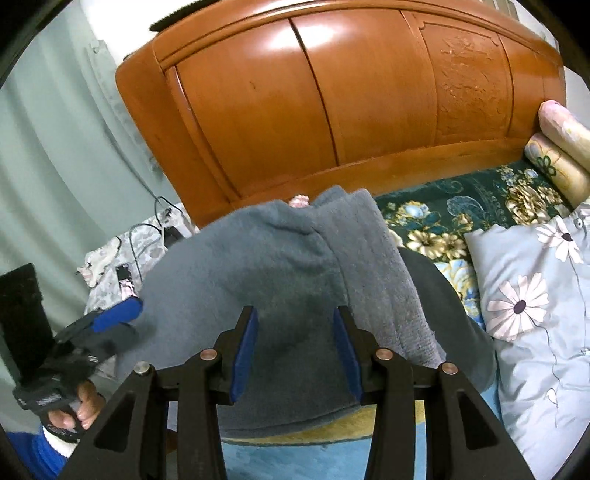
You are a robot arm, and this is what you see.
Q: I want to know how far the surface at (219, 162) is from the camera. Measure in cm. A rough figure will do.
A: 50cm
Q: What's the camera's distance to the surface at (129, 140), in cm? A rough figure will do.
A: 49cm
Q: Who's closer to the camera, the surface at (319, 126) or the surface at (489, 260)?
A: The surface at (489, 260)
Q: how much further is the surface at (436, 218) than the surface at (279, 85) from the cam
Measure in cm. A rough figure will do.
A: 12cm
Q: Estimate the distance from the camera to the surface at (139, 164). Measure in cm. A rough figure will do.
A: 57cm
